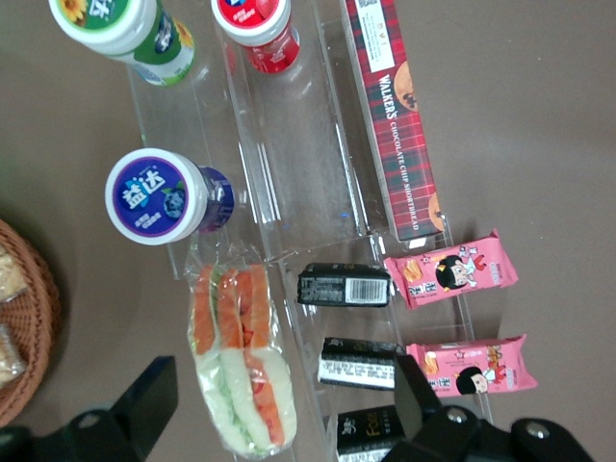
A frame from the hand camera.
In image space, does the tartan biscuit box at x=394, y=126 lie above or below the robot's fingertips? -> In the picture, the tartan biscuit box at x=394, y=126 is above the robot's fingertips.
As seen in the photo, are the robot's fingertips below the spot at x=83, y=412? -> Nope.
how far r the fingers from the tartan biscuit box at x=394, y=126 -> It's 22.6 cm.
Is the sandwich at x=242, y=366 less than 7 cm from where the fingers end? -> Yep.
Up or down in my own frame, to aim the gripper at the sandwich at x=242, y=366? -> You'd move down.
